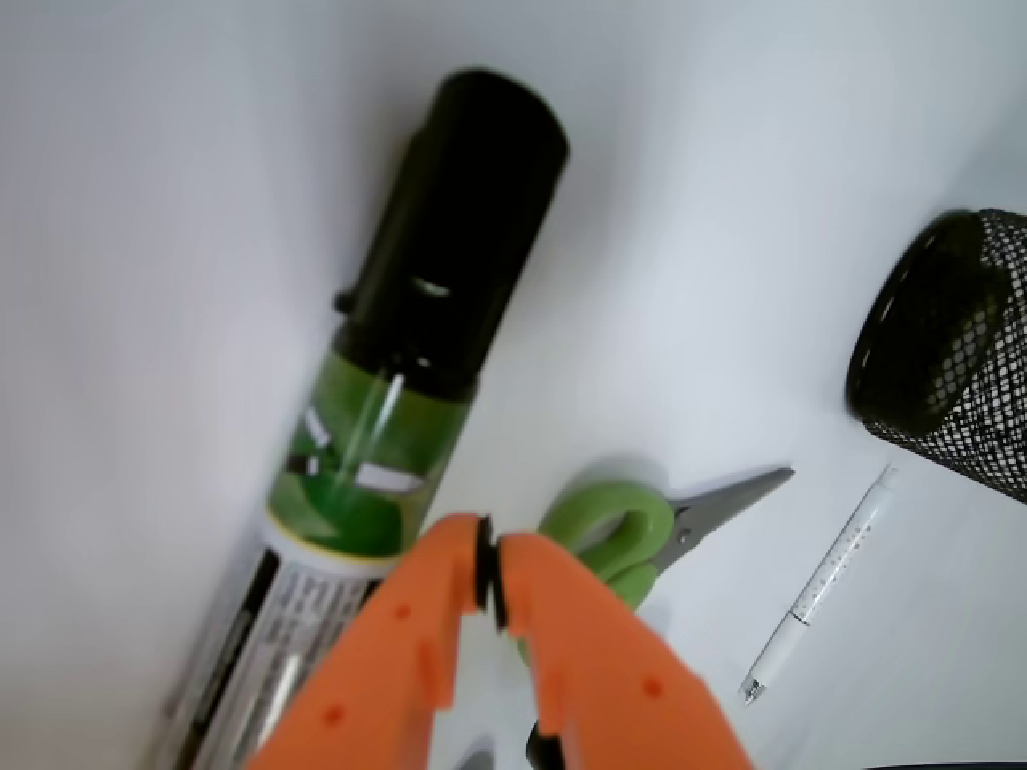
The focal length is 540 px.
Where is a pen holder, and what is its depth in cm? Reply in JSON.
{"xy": [947, 344], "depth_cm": 17.2}
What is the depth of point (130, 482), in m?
0.064
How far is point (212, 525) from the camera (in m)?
0.072
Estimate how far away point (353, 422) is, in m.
0.065
